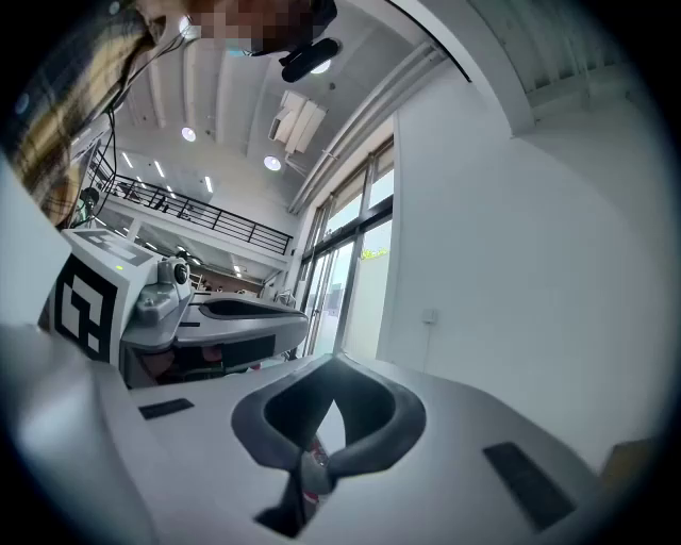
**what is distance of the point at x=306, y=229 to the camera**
About 4595 mm.

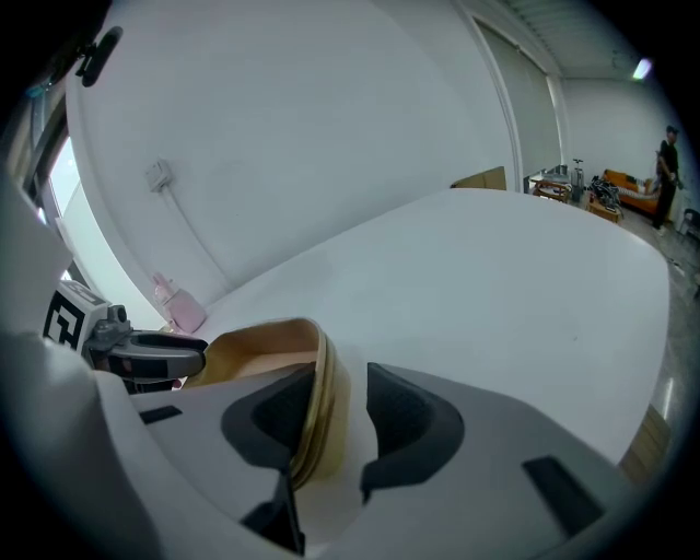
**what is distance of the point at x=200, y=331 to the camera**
About 373 mm.

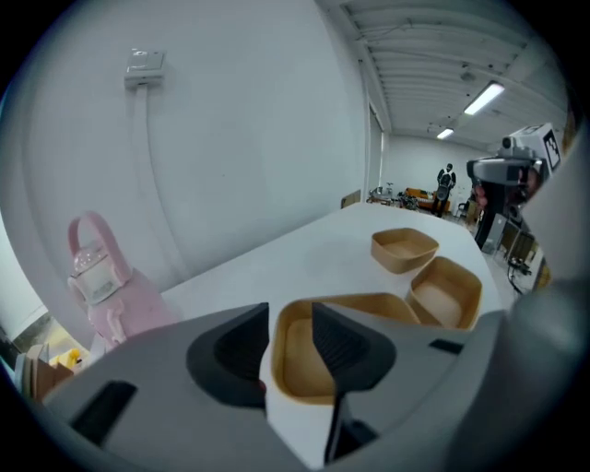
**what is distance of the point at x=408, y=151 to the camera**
About 3475 mm.

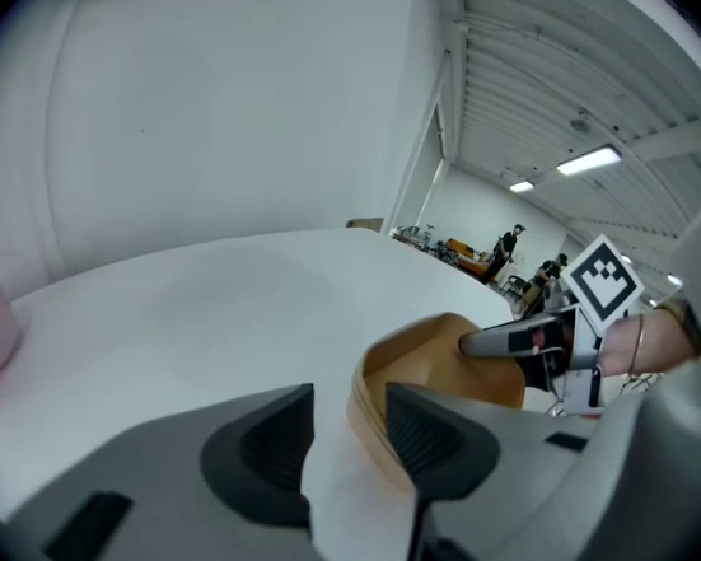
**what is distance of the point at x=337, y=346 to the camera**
About 209 mm.

